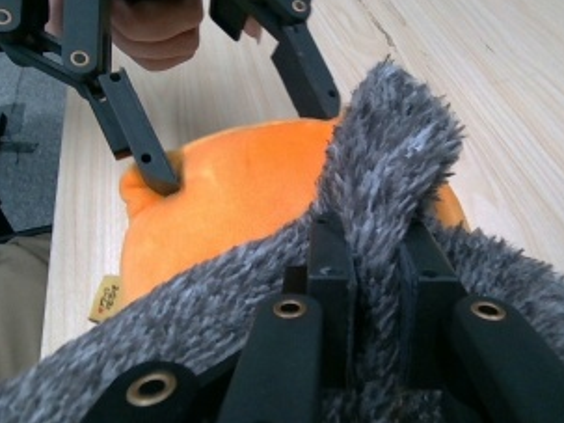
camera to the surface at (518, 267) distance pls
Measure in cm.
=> 8.8
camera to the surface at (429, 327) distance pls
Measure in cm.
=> 7.1
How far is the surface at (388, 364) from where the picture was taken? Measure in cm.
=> 7.7
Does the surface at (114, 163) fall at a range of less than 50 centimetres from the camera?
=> Yes
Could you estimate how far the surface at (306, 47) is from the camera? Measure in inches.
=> 6.0
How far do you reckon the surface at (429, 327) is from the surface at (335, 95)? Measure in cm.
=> 10.4
